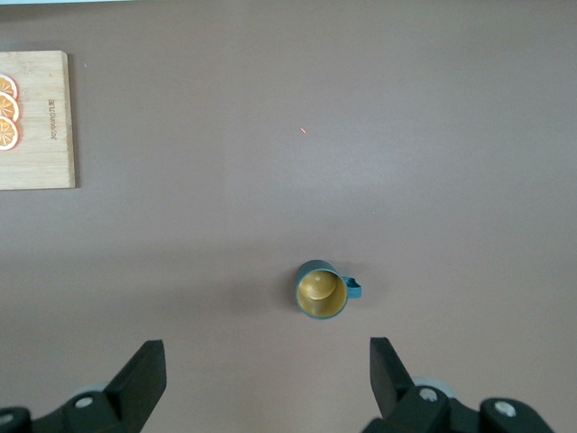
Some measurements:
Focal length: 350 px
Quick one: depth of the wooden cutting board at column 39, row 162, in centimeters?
60.7
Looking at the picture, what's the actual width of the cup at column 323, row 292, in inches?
3.8
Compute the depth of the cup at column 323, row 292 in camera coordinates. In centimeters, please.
62.4
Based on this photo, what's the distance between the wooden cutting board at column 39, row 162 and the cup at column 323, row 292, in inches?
21.7
